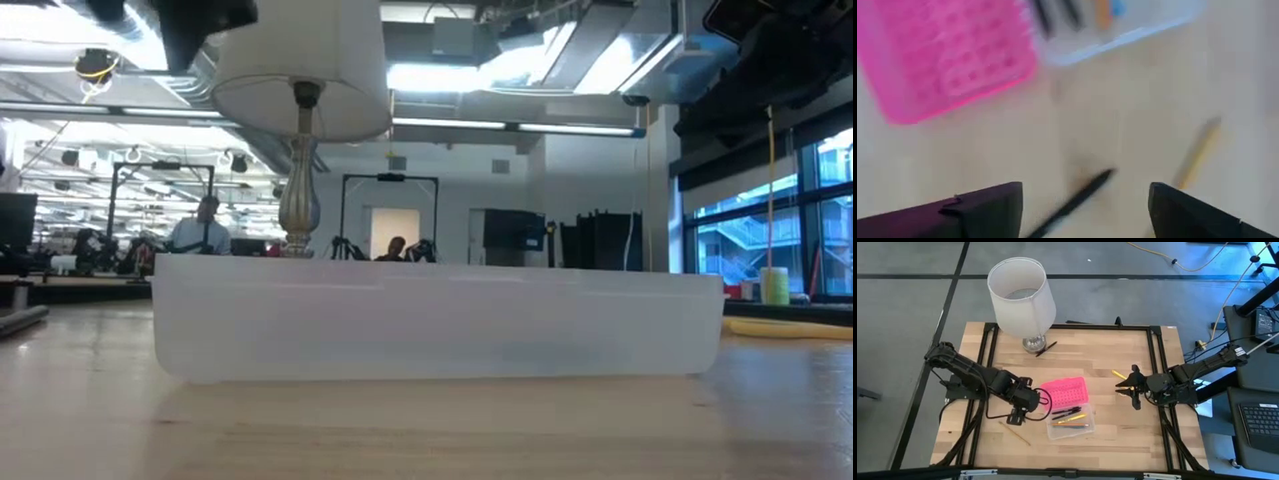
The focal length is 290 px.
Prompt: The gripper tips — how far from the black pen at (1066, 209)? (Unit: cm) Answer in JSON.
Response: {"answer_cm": 17.1}

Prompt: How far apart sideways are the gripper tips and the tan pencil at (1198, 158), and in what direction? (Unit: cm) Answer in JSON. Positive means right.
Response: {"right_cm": 12.6}

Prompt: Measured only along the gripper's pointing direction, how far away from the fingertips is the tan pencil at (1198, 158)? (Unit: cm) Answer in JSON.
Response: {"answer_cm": 15.4}

